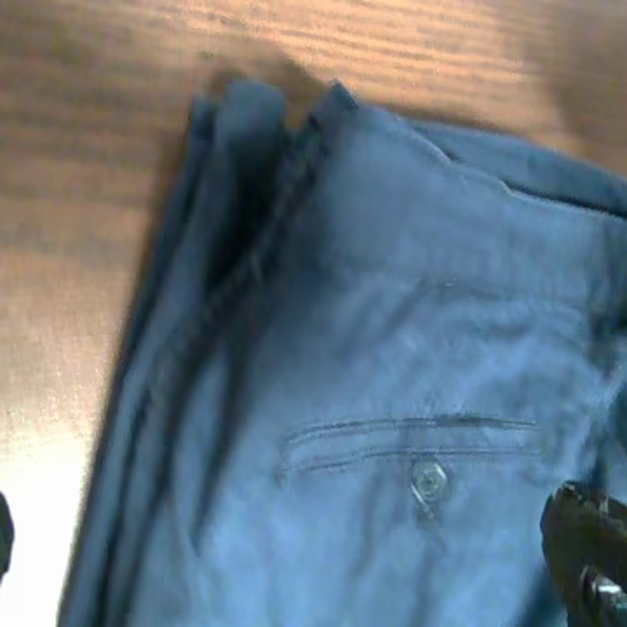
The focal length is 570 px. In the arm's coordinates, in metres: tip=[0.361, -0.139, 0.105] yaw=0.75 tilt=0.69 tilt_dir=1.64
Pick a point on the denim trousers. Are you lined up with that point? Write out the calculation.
Denim trousers: pixel (411, 279)
Spot straight below the gripper: (127, 430)
Gap right in the picture ≈ 0.102 m
Gap up in the picture ≈ 0.055 m
Picture right, in the arm's axes = (cos(yaw), sin(yaw)) = (cos(0.75), sin(0.75)) = (0.732, 0.682)
Picture up, in the arm's axes = (-sin(yaw), cos(yaw)) = (-0.682, 0.732)
Move = gap right * picture right + gap up * picture up = 0.102 * (0.732, 0.682) + 0.055 * (-0.682, 0.732) = (0.037, 0.110) m
New position = tip + move = (0.361, -0.139) + (0.037, 0.110) = (0.398, -0.029) m
Distance to move = sqrt(0.037^2 + 0.110^2) = 0.116 m
Lined up (within 0.02 m)? 0.116 >= 0.02, so no
